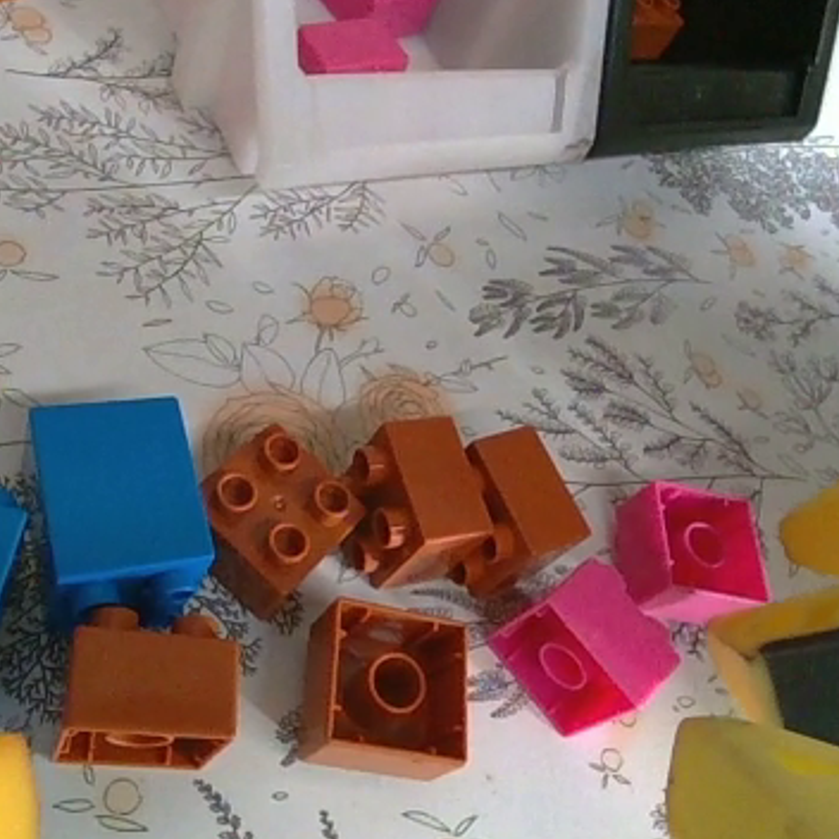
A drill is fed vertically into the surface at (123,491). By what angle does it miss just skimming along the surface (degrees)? ~90 degrees
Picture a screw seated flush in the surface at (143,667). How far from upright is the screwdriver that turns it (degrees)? ~1 degree
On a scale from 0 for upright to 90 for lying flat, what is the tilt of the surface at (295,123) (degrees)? ~42 degrees
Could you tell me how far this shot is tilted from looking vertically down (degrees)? ~39 degrees
